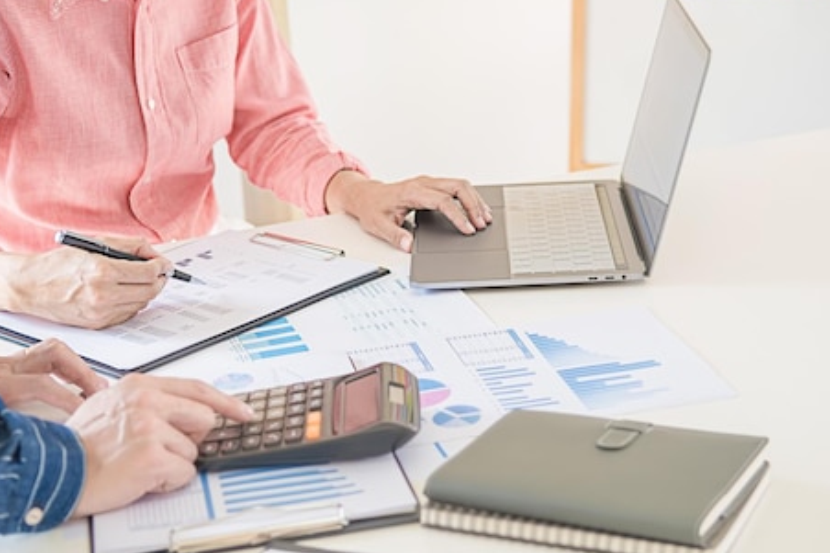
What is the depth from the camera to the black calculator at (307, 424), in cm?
102.6
